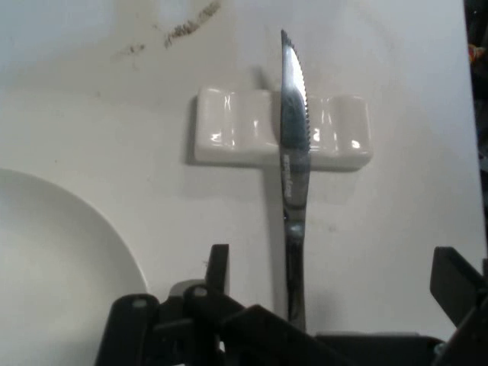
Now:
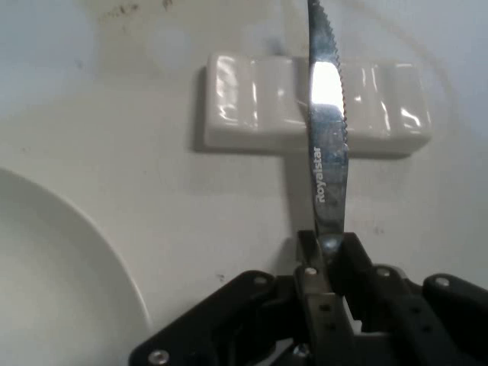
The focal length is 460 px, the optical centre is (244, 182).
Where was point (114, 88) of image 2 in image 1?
[125, 113]
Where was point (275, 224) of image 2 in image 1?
[250, 222]
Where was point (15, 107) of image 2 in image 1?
[47, 128]
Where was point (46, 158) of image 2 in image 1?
[72, 168]
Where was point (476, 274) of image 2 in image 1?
[408, 264]
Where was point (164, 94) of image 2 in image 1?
[164, 117]
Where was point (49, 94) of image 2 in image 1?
[73, 117]
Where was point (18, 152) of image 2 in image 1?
[50, 163]
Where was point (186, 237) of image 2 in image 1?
[180, 231]
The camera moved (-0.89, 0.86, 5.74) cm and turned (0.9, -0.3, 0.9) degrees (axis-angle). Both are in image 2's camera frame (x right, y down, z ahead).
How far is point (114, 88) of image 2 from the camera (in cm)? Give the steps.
Same point in image 1: (125, 113)
Lens distortion: small
Corrected for the turn = (125, 113) rotated by (-0.9, 0.3, -0.9) degrees = (127, 122)
Disparity in y = 122 − 88 = 34 px
Pixels from centre = 122 − 182 = -60 px
Depth = (focal length × move down − pixels from centre × move ahead) ÷ disparity = (460 × 0.86 − (-60) × 5.74) ÷ 34 = (395.6 − (-344.4)) ÷ 34 = 740 ÷ 34 = 21.8 cm
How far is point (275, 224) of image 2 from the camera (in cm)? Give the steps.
Same point in image 1: (250, 222)
Lens distortion: small
Corrected for the turn = (250, 222) rotated by (-0.9, 0.3, -0.9) degrees = (253, 229)
Disparity in x = 253 − 275 = -22 px
Pixels from centre = 253 − 244 = 9 px
Depth = (focal length × move right − pixels from centre × move ahead) ÷ disparity = (460 × (-0.89) − 9 × 5.74) ÷ (-22) = (-409.4 − 51.66) ÷ (-22) = -461.06 ÷ (-22) = 21.0 cm
